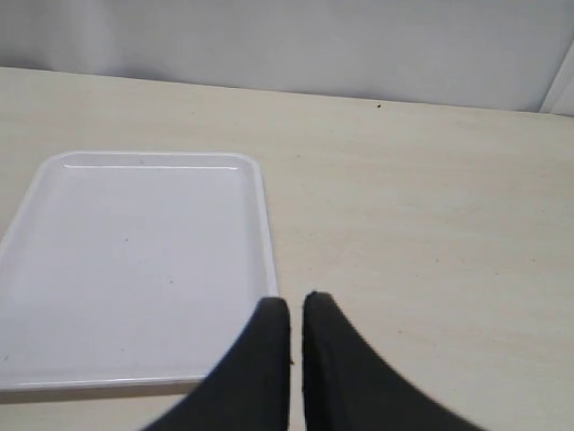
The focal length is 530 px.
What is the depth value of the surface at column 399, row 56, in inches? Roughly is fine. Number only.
25
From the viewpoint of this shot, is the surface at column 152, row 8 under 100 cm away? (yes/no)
yes
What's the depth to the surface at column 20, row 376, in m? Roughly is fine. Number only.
0.32
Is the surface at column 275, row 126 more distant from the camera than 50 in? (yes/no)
no
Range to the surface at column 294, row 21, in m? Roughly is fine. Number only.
0.62
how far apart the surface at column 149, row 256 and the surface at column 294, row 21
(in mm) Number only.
353
